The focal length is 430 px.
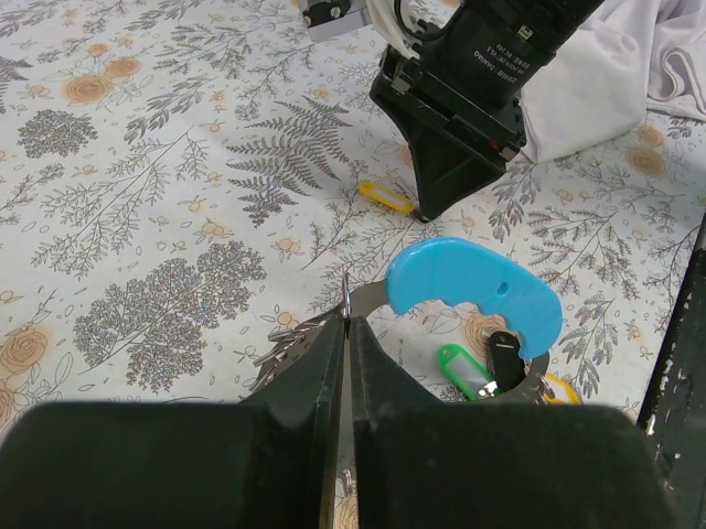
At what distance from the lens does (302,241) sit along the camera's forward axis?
326 mm

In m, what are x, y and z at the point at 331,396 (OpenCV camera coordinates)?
(-0.005, 0.024, 0.083)

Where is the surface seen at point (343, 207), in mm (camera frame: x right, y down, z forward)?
(-10, -50, 346)

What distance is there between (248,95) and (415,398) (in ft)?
1.282

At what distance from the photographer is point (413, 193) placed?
36.1 cm

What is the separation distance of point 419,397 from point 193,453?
5.5 centimetres

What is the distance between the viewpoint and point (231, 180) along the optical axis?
350 mm

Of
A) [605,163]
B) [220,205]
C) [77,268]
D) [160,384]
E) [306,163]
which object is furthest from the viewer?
[605,163]

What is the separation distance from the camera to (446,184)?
305 mm

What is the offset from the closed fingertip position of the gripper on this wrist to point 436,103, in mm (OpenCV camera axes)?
(51, -117, 101)

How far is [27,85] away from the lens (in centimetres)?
38.2

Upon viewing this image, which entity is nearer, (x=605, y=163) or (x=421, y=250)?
(x=421, y=250)

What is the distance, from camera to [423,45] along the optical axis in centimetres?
23.9

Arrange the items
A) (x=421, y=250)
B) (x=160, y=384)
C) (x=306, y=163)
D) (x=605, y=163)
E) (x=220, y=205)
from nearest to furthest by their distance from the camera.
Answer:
(x=421, y=250) → (x=160, y=384) → (x=220, y=205) → (x=306, y=163) → (x=605, y=163)

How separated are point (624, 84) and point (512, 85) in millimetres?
253

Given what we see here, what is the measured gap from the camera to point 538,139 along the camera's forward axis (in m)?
0.394

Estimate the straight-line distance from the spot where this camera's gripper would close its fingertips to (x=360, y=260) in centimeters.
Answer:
17.6

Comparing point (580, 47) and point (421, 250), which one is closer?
point (421, 250)

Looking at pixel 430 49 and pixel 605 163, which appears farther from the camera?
pixel 605 163

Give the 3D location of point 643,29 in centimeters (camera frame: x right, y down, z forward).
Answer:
(29.9, -25.0, 44.0)

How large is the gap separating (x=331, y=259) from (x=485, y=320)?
0.121 m

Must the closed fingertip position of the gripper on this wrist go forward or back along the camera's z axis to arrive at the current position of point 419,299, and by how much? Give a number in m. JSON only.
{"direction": "forward", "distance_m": 0.018}

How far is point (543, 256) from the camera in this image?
341mm

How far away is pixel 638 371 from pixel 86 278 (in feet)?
1.283

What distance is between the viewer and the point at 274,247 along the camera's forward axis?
32.2cm

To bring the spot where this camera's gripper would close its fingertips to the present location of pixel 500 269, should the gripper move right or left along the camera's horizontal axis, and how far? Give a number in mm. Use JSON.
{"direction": "right", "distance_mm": 63}

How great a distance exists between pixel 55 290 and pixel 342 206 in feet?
0.697
